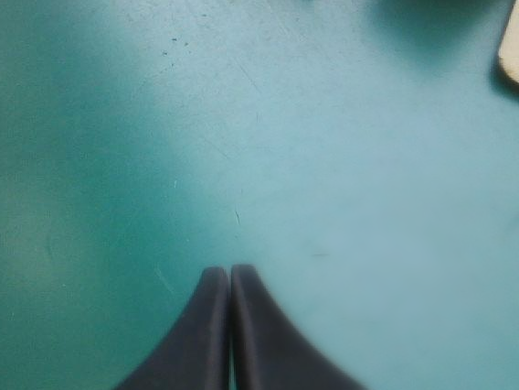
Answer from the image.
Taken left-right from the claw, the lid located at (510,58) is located 7 inches to the right.
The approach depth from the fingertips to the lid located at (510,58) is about 7 inches.
